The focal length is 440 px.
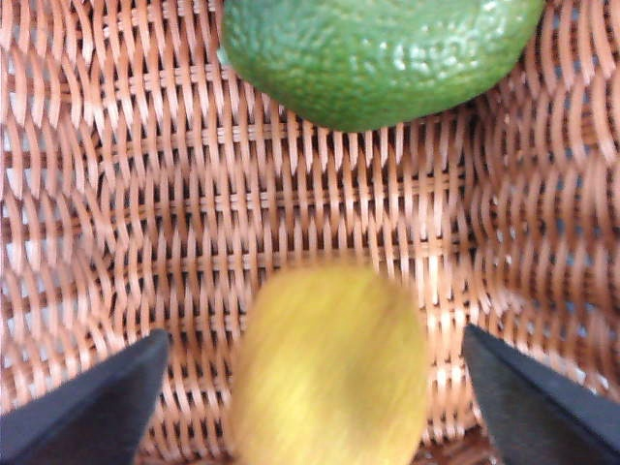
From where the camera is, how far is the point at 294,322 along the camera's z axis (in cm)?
11.3

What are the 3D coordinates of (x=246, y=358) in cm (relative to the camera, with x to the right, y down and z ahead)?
(-1.9, 3.4, 11.9)

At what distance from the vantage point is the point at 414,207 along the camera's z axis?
0.522 feet

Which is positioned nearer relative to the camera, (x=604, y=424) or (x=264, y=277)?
(x=604, y=424)

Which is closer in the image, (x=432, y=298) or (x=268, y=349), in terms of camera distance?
(x=268, y=349)

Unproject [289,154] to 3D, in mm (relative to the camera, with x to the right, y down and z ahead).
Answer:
(-10, -29, 159)

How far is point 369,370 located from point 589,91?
8.8cm

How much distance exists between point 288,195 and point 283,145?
0.059 feet

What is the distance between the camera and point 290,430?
0.115 meters

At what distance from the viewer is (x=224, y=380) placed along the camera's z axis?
0.165 m

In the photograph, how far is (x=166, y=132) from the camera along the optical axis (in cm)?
15.8

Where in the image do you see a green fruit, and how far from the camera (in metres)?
(378, 58), 0.107 metres

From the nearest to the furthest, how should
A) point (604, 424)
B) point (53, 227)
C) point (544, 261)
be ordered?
1. point (604, 424)
2. point (544, 261)
3. point (53, 227)

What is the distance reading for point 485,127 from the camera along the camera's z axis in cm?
14.4

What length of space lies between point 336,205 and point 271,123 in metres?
0.037

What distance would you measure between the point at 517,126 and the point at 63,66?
0.484 feet

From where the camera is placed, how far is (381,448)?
4.47 inches

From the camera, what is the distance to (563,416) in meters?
0.079

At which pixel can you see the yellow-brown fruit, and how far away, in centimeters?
(329, 372), 11.3 centimeters
